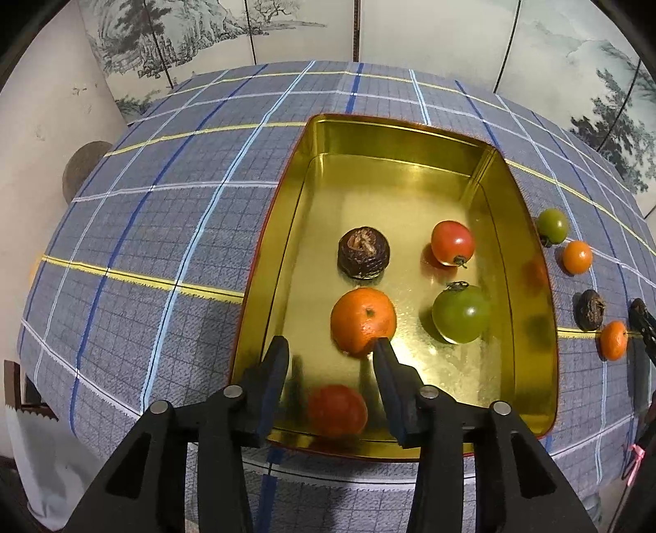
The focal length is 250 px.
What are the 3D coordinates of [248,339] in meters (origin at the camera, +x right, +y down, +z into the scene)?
(-0.039, 0.036, 0.118)

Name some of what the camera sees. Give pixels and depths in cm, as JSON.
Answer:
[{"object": "gold metal tin", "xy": [534, 370], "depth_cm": 11.0}, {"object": "round red tomato", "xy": [337, 410], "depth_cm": 10.8}]

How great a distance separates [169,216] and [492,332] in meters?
0.293

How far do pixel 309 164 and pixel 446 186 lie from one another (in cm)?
12.9

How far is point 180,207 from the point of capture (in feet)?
0.695

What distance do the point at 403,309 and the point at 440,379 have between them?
53 mm

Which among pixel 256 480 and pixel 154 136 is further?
pixel 154 136

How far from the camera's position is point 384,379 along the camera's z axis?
0.090 metres

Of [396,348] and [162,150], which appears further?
[162,150]

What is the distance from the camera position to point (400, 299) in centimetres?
16.4

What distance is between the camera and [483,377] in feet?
0.443

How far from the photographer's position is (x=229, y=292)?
6.65 inches

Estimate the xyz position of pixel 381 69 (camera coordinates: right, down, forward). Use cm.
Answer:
(10.6, -39.4, 38.4)

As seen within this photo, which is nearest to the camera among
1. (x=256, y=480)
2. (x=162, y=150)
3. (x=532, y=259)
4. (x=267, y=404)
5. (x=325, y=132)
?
(x=267, y=404)

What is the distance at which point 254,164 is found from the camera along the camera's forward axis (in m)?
0.233

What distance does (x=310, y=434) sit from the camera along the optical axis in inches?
4.65

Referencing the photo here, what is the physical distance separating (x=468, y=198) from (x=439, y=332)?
142 mm

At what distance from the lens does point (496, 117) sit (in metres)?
0.309
